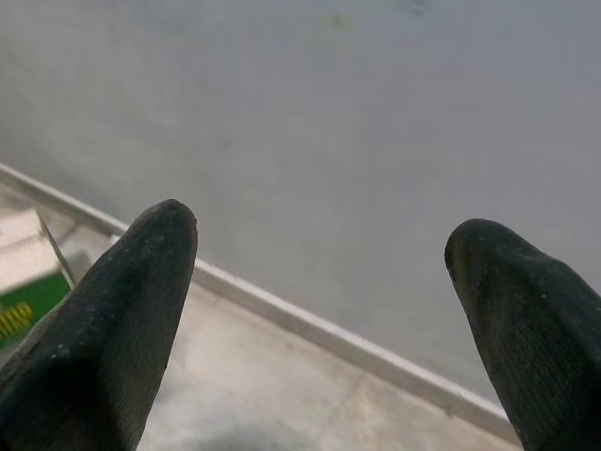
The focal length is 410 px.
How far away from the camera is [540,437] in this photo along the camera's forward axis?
67mm

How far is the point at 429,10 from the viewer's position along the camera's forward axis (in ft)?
1.199

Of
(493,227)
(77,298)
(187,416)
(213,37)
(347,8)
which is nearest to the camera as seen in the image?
(77,298)

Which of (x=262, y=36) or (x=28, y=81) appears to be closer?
(x=262, y=36)

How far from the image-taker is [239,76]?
0.508m

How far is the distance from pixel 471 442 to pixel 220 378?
50.0 cm

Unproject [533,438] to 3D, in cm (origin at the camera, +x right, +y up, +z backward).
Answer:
(3.9, -3.6, -6.9)

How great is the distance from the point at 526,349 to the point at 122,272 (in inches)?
2.75

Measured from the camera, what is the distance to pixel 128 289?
0.214ft

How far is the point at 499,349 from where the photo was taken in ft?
0.256

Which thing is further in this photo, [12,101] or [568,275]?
[12,101]

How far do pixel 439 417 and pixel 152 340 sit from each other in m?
0.857

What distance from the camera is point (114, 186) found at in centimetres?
85.4

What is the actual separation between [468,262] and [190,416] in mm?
816

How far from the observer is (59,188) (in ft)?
3.226

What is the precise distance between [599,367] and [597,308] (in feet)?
0.035

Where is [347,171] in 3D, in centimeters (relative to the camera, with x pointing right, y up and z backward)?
(6.1, 7.0, -52.9)

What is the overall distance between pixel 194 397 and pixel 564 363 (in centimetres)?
84.1

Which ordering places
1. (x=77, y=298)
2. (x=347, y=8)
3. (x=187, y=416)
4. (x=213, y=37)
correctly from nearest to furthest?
(x=77, y=298), (x=347, y=8), (x=213, y=37), (x=187, y=416)

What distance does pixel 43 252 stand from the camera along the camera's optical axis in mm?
797

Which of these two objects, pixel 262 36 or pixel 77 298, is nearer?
pixel 77 298

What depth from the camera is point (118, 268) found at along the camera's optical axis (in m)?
0.068

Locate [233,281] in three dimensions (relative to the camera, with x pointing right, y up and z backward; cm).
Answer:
(-14.3, -12.0, -86.3)
